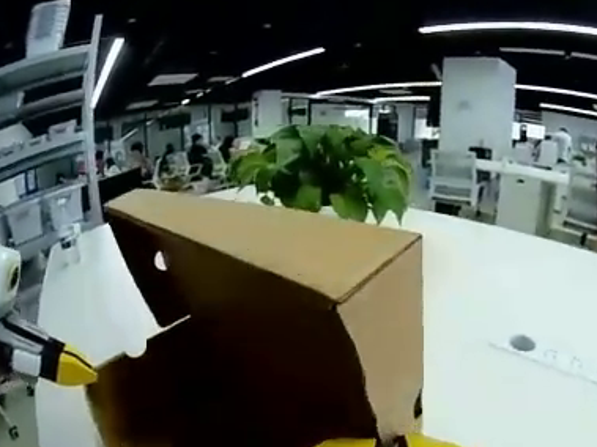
Q: Depth estimate for pixel [444, 162], please. I need it in meters. Round it. Format: JSON
A: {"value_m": 3.1}
Q: Depth estimate for pixel [109, 180], please. I need it in meters. Round it. Format: JSON
A: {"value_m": 2.3}
Q: Depth estimate for pixel [589, 43], please. I need it in meters. Round it. Format: JSON
A: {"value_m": 2.8}
Q: Depth estimate for pixel [276, 59], please. I need it in meters. Round it. Format: JSON
A: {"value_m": 5.4}
Q: Depth estimate for pixel [433, 66], please. I need it in meters. Round it. Format: JSON
A: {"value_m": 5.1}
Q: Depth estimate for pixel [356, 46], please. I need it in meters. Round it. Format: JSON
A: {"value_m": 4.9}
